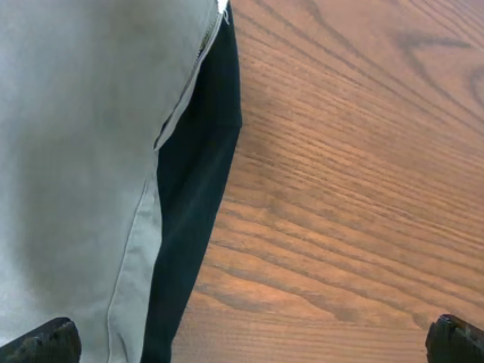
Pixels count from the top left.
[request] Measure the gap from the fingertips to the navy garment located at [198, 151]. I need it in mm. Answer in JSON.
[reply] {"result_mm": 155}
[request] i need the depth for the grey fabric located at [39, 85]
I need it in mm. Answer in JSON.
[reply] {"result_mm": 184}
[request] Shift the hand to face the grey fabric: how much over and up or down? I need it in mm. Answer in JSON. Count right and up as positive.
[reply] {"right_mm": -108, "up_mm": 45}
